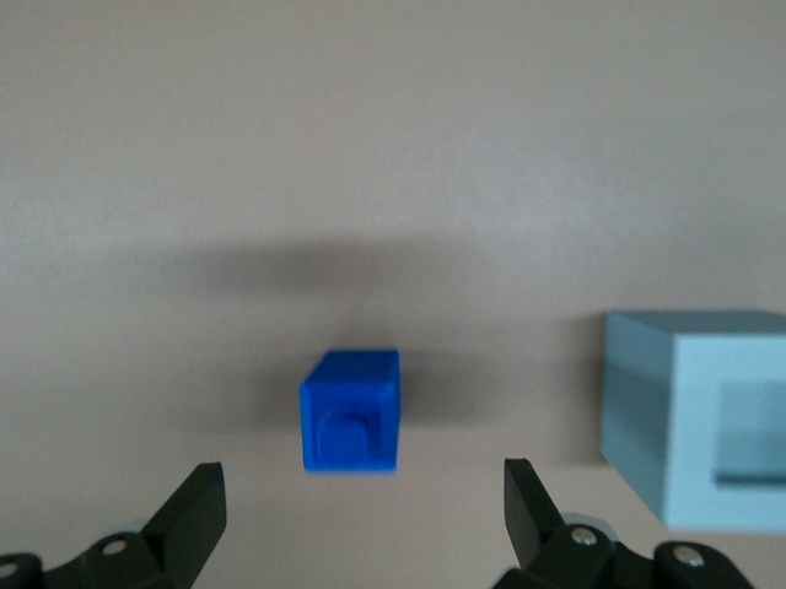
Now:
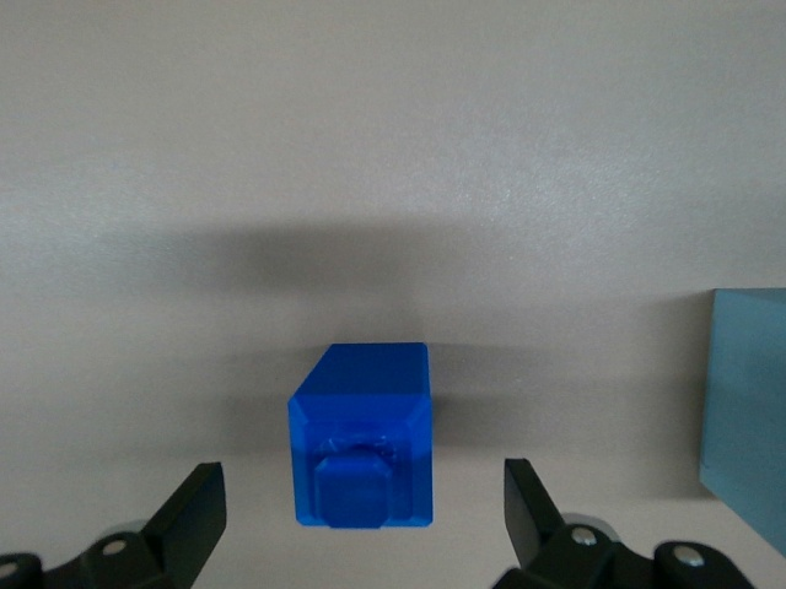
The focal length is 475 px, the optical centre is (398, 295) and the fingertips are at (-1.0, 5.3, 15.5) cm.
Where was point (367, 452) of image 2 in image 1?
[352, 420]
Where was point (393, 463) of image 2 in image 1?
[369, 427]
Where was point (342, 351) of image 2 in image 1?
[337, 354]
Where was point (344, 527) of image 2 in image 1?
[336, 470]
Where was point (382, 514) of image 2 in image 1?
[361, 461]
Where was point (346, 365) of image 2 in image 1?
[340, 363]
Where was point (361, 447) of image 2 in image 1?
[348, 416]
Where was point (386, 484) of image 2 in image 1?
[364, 442]
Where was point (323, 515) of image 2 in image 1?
[322, 461]
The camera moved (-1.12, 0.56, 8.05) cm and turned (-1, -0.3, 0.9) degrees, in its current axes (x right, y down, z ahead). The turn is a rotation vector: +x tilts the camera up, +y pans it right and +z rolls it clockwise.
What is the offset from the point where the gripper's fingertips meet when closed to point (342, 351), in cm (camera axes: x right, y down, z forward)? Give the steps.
Match in image 1: (337, 354)
Lens distortion: small
With the camera's turn undone = (337, 354) rotated by (1, 0.3, -0.9) degrees = (341, 346)
Shift in y = 346 - 351 = -5 px, too small to triangulate
Depth by eye ~ 20.5 cm
Right of the camera = (x - centre x) * depth / focal length = (342 - 398) * 20.5 / 475 = -2.4 cm
Down from the camera = (y - centre y) * depth / focal length = (351 - 295) * 20.5 / 475 = 2.4 cm
From the fingertips = (right, down, depth) - fingertips = (-2.4, 2.4, 20.5) - (-1.0, 5.3, 15.5) = (-1.4, -2.9, 5.0) cm
Would closing now pinch that exact spot? no
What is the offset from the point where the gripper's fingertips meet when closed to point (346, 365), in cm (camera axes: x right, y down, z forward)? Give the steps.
Match in image 1: (340, 363)
Lens distortion: small, but there's too little parallax to triangulate reliably
Depth by eye ~ 18.7 cm
Right of the camera = (x - centre x) * depth / focal length = (346 - 398) * 18.7 / 475 = -2.0 cm
Down from the camera = (y - centre y) * depth / focal length = (365 - 295) * 18.7 / 475 = 2.8 cm
From the fingertips = (right, down, depth) - fingertips = (-2.0, 2.8, 18.7) - (-1.0, 5.3, 15.5) = (-1.0, -2.5, 3.2) cm
Would closing now pinch that exact spot? no
